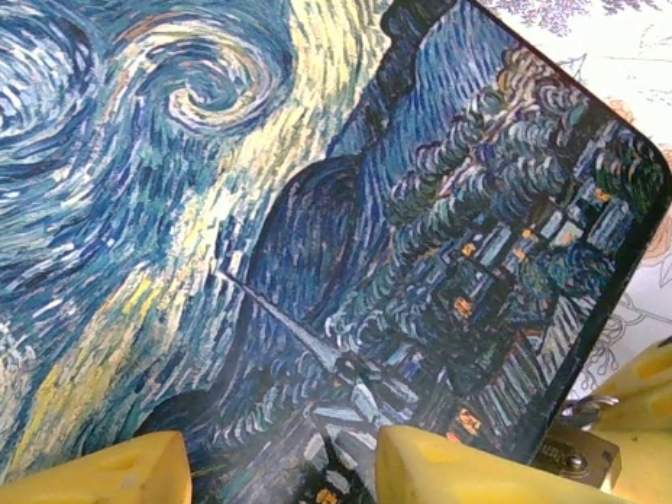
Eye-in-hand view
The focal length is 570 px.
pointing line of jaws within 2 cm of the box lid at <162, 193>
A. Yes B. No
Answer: B
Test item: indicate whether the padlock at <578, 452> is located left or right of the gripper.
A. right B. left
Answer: A
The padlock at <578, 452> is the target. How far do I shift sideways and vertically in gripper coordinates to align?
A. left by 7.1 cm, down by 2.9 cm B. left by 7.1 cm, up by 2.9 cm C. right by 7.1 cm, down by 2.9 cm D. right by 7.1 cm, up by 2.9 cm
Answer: C
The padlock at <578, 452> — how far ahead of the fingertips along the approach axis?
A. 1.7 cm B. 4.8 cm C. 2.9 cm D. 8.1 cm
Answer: C
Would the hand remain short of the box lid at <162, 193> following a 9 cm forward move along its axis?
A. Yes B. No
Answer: B
